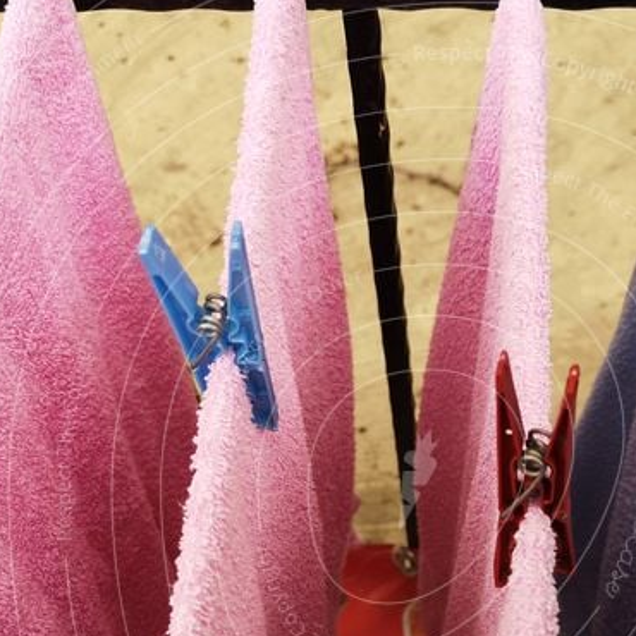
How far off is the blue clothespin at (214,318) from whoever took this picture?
48.5cm.
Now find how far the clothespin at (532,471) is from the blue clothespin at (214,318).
11.3cm.
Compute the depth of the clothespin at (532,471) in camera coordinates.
47.8cm.
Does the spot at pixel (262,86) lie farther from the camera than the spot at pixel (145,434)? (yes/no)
No.
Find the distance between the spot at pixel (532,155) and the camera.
53.0cm.
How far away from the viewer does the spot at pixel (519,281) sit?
51.1cm.
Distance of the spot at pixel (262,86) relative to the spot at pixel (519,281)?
12.5cm.
